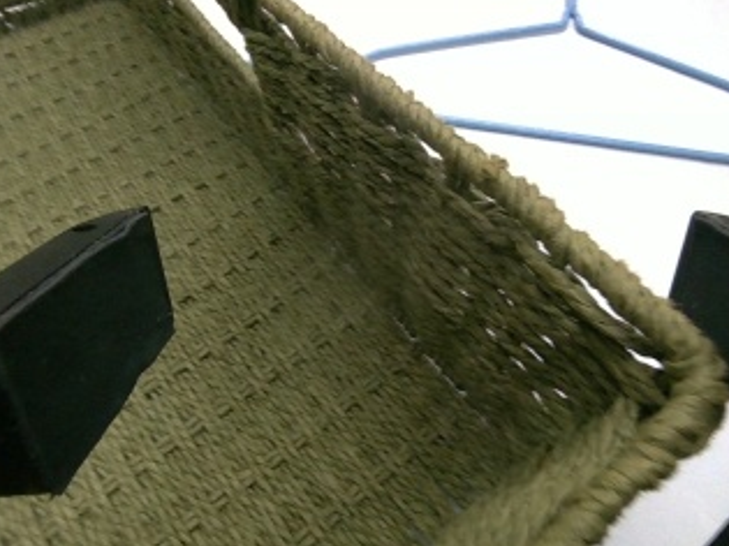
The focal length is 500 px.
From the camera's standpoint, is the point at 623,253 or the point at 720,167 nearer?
the point at 623,253

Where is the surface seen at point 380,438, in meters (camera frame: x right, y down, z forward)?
(0.006, 0.061, 0.185)

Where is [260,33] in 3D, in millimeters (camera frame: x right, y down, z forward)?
(-30, -69, 145)

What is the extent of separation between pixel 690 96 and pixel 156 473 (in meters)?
0.334

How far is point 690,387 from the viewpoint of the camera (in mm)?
75

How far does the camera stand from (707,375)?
0.075 metres

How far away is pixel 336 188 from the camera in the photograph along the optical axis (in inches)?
6.68

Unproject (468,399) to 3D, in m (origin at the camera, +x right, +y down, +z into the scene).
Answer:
(0.040, 0.048, 0.188)

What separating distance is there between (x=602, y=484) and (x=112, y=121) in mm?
279

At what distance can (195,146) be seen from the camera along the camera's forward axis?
0.846 feet

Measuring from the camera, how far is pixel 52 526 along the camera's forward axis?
17.0cm

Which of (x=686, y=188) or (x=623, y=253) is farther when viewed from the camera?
(x=686, y=188)

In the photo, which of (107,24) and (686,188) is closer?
(686,188)

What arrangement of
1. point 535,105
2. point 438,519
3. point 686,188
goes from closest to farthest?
point 438,519 → point 686,188 → point 535,105

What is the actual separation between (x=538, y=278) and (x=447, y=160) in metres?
0.029

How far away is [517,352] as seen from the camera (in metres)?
0.126

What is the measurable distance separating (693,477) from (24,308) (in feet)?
0.695

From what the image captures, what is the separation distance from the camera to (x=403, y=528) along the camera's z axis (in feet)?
0.556

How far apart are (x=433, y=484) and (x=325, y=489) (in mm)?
38

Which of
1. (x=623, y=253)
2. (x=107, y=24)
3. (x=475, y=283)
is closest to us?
(x=475, y=283)

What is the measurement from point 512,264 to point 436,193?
2.4cm

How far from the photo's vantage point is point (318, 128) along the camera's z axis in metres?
0.151

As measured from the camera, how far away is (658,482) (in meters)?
0.069
